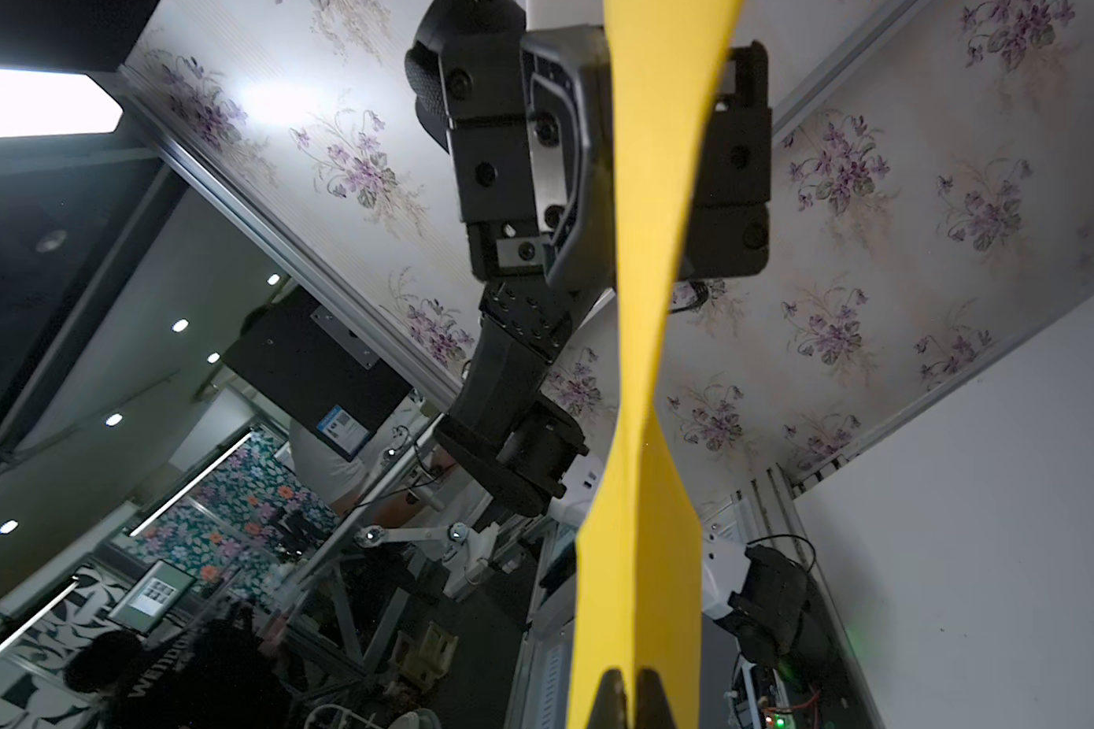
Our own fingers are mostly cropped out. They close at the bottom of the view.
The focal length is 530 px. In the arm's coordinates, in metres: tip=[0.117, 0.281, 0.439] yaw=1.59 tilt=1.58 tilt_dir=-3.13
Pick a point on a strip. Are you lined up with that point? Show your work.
Strip: at (645, 255)
Spot straight below the gripper: below the picture
Offset right in the picture ≈ 0.049 m
Offset up in the picture ≈ 0.011 m
Picture right, in the arm's axes = (cos(yaw), sin(yaw)) = (cos(1.59), sin(1.59)) = (-0.019, 1.000)
Picture up, in the arm's axes = (-sin(yaw), cos(yaw)) = (-1.000, -0.019)
Move = offset right × picture right + offset up × picture up = 0.049 × (-0.019, 1.000) + 0.011 × (-1.000, -0.019) = (-0.012, 0.049) m
Goal = tip + move = (0.117, 0.281) + (-0.012, 0.049) = (0.105, 0.330) m
Distance to move = √((-0.012)² + 0.049²) = 0.050 m
Lined up (within 0.02 m)? 0.050 ≥ 0.02, so no
